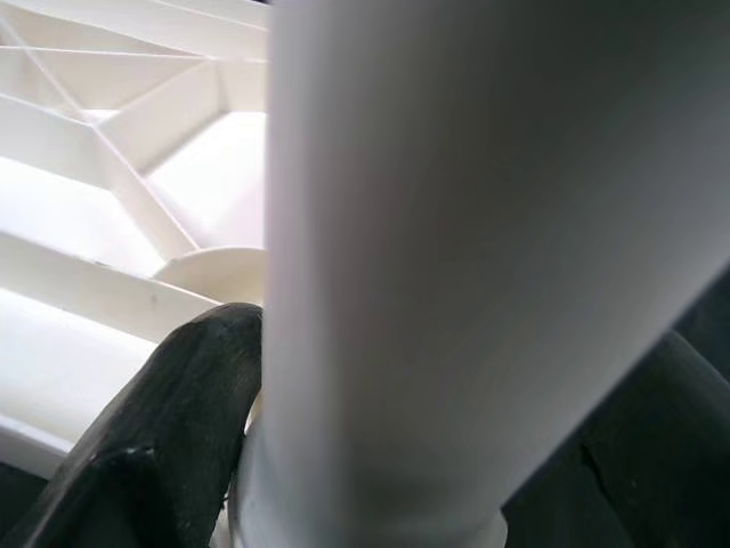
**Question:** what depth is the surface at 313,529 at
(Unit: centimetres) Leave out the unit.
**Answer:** 6.3

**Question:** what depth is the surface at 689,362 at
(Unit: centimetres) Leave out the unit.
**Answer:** 6.3

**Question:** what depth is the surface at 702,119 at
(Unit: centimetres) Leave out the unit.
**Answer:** 4.1

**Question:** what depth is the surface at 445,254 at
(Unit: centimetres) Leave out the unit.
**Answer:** 4.9

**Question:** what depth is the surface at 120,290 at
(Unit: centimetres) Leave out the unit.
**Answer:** 12.7

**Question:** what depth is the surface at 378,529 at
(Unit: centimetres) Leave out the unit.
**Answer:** 6.0

